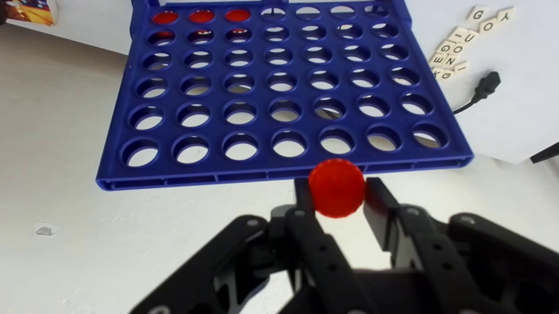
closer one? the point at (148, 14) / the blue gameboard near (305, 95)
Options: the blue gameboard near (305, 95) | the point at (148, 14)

the blue gameboard near (305, 95)

